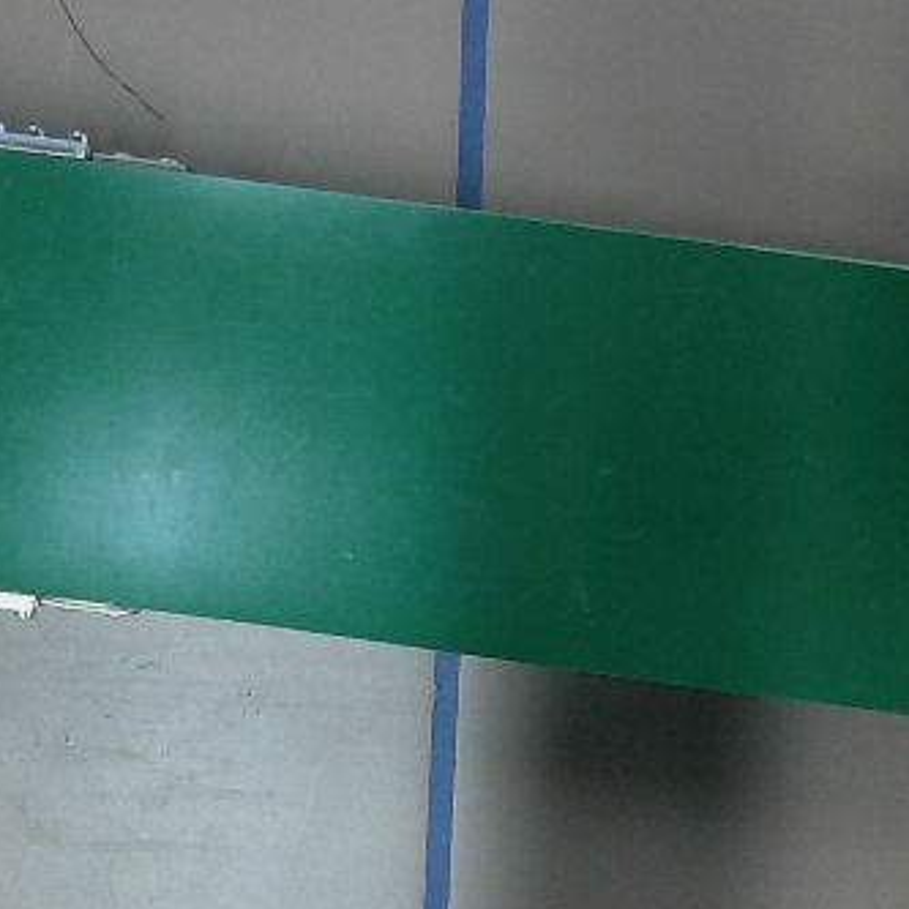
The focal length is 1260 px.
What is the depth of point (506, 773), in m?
0.506
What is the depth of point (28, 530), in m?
0.431
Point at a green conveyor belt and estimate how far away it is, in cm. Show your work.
Pixel: (479, 432)
Endpoints: (549, 664), (606, 231)
Size in pixels = √((606 - 549)² + (664 - 231)²) = 437 px
Physical size ≈ 14.8 cm
Distance from the camera = focal length × physical size / size in pixels = 1260 × 14.8 / 437 = 42.7 cm
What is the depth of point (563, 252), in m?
0.424
